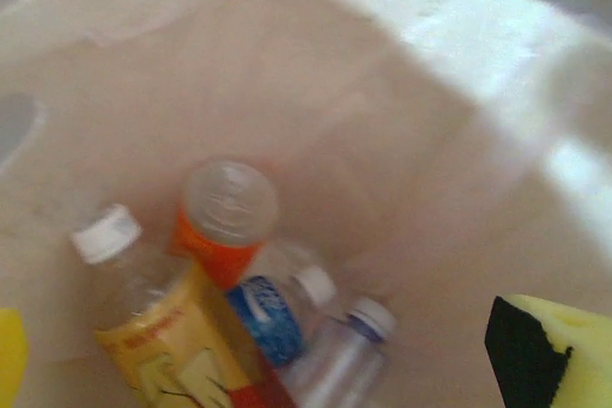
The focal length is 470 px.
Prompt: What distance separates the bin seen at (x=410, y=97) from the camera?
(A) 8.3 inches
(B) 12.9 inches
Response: A

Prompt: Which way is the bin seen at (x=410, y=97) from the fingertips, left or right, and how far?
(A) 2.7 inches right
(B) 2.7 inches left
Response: A

